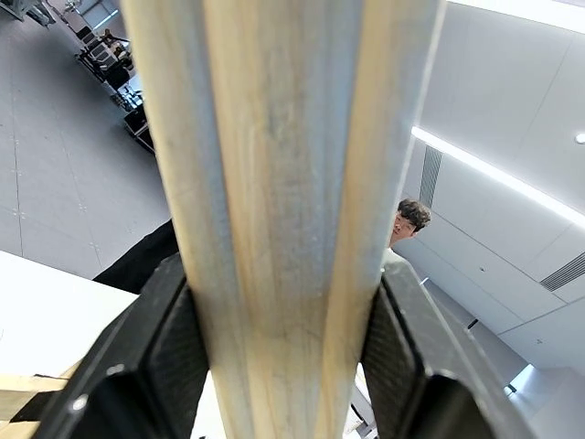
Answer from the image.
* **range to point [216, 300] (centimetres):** 6.6
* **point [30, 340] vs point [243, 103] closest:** point [243, 103]
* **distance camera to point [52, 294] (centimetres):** 40.9
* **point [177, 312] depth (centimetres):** 6.2
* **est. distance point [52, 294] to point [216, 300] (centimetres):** 48.5
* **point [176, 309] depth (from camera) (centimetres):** 6.2
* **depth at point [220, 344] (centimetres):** 7.3
